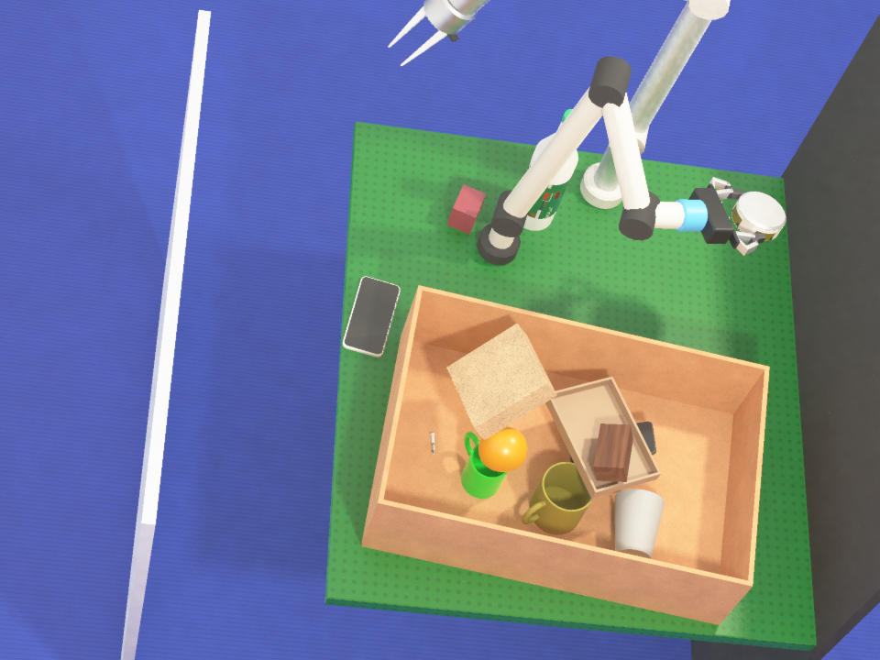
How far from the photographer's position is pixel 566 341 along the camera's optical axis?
10.843 feet

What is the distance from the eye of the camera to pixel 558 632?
390.4cm

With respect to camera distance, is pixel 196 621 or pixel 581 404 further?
pixel 196 621

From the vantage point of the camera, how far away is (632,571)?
310.7 cm

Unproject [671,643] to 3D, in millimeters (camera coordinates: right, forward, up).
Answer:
(460, 3938, -623)

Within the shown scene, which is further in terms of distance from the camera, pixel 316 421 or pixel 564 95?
pixel 564 95

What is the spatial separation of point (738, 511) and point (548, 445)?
0.334 meters

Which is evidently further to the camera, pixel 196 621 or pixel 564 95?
pixel 564 95

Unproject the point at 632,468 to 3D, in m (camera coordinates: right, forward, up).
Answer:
(0.315, 3.236, -0.227)

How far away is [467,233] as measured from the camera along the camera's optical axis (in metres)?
3.510

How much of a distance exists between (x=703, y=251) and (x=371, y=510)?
85.8 centimetres

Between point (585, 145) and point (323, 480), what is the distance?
105.9cm

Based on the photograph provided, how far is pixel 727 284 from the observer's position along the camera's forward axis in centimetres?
356.3

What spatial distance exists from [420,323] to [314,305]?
0.868 metres

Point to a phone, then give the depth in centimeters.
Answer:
(371,316), 338.3 centimeters

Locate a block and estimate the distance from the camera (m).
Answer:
(613, 453), 3.180 m

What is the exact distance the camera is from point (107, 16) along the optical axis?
14.522 ft

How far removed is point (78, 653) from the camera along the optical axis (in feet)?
12.148

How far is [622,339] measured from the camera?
3.273 meters
